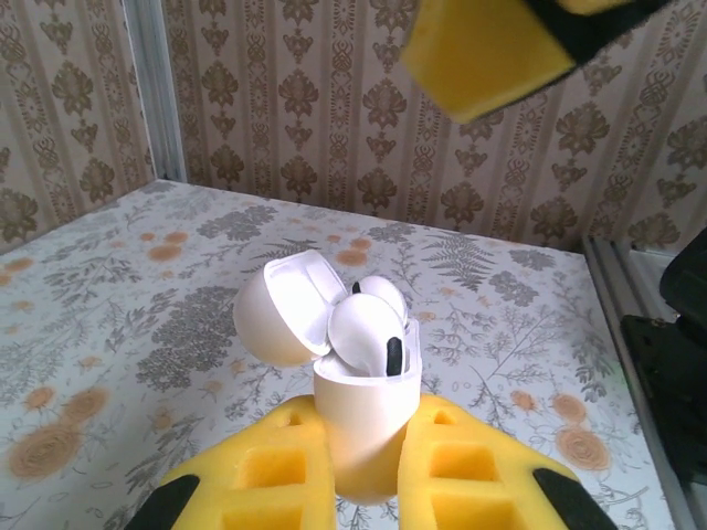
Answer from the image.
### Determine whether the charging case at [363, 411] is located at a distance greater than 200 mm from the camera. Answer in JSON.
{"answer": false}

### Determine whether the point at [534, 272] is located at a distance greater than 300 mm from the camera. Answer in JSON.
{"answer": true}

### Determine whether the point at [55, 123] is located at a distance greater than 760 mm from the camera. Answer in JSON.
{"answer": false}

